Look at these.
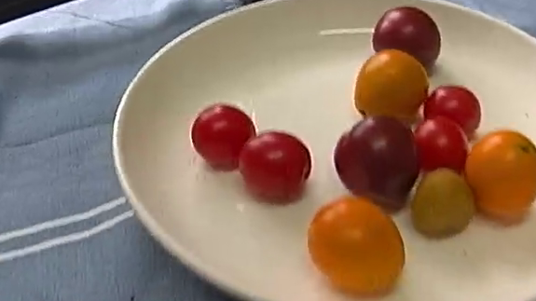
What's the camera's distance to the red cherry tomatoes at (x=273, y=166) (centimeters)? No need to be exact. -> ~25 centimeters.
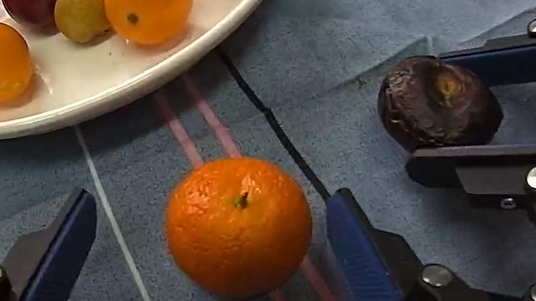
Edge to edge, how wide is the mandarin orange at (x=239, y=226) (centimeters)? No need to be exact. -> ~4 centimeters.
